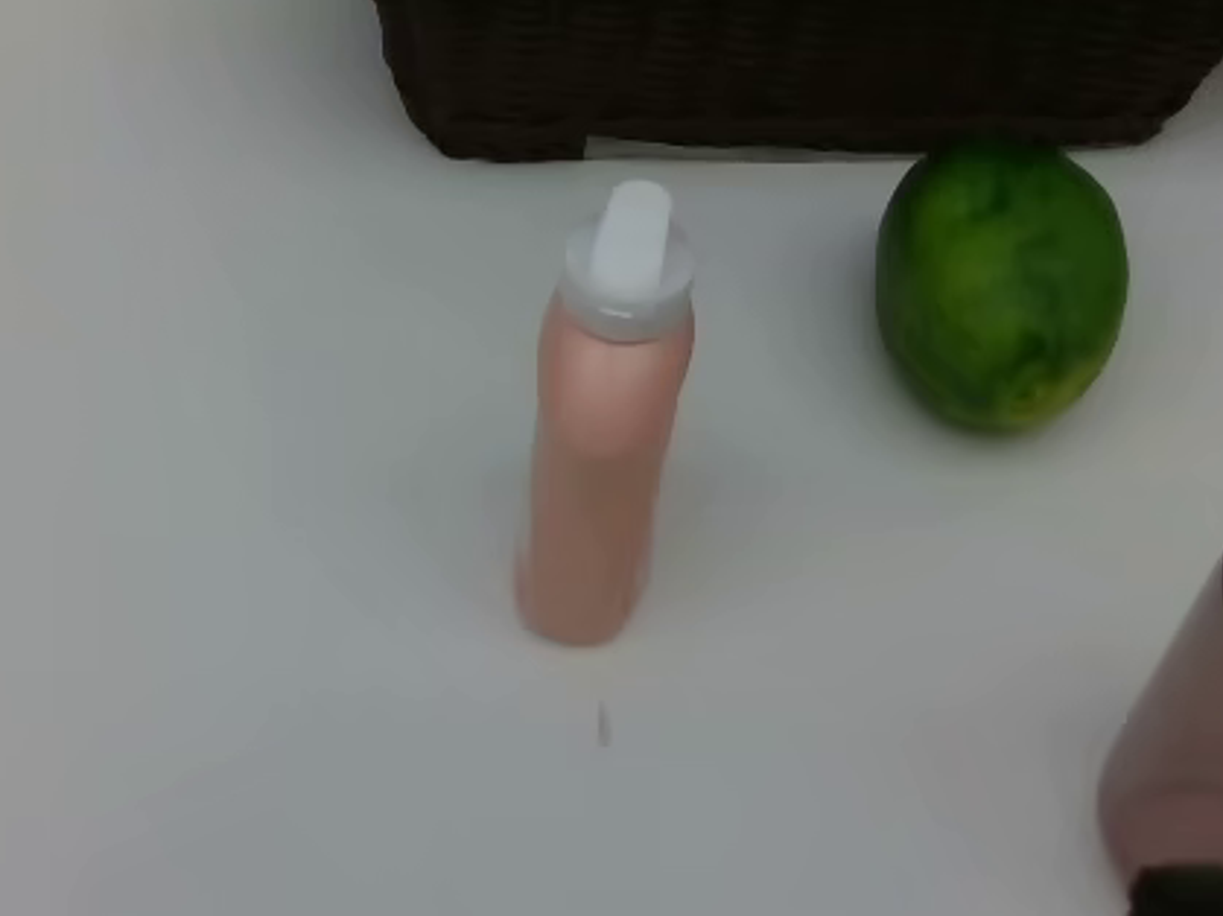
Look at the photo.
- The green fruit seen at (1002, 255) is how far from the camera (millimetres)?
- 445 mm
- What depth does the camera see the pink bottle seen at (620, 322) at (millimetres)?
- 351 mm
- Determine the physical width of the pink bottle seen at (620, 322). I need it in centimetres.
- 2.8 cm
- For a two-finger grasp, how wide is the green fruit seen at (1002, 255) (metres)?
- 0.061 m
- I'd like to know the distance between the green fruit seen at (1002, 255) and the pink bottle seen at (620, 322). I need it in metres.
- 0.141 m
